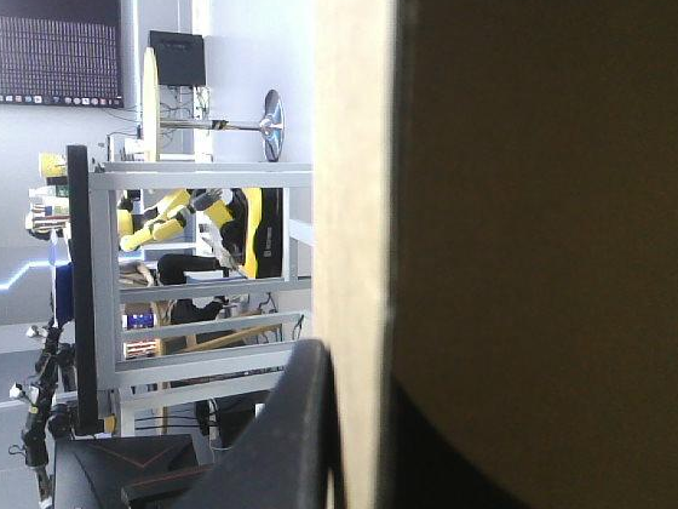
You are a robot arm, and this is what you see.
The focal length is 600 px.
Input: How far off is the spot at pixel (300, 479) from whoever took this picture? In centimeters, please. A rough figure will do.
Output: 7 cm
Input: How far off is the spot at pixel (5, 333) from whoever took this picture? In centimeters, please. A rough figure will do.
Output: 422 cm
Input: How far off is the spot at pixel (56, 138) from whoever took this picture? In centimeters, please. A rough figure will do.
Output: 422 cm
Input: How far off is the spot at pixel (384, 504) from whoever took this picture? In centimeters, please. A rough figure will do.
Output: 7 cm
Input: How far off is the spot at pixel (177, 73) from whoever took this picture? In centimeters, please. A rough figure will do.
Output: 418 cm
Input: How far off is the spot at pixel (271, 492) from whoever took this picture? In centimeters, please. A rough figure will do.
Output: 7 cm
